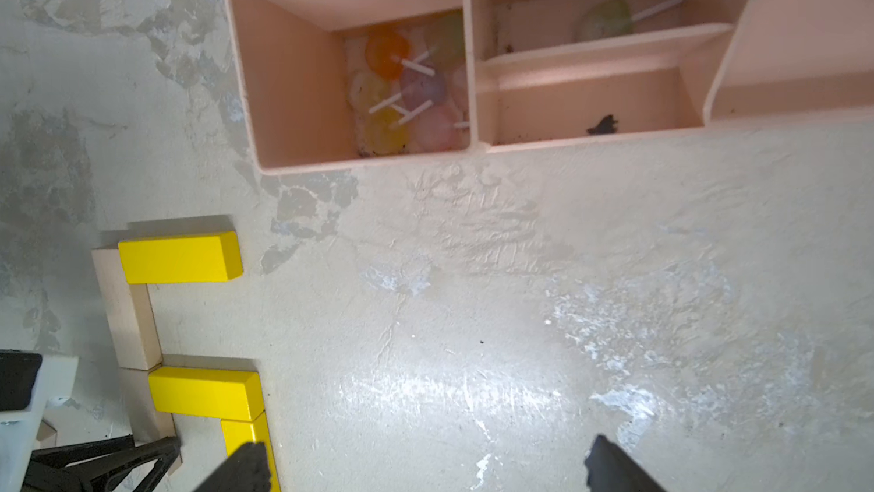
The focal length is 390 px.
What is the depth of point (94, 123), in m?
0.286
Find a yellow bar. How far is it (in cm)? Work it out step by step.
Pixel: (183, 258)
Edges: (178, 236), (182, 282)
Apparent size = sqrt((182 - 178)^2 + (282 - 236)^2) = 46 px
Physical size ≈ 3.0 cm
Distance = focal length * physical size / apparent size = 390 * 3.0 / 46 = 25.4 cm
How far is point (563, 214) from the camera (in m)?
0.213
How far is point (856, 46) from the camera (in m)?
0.144
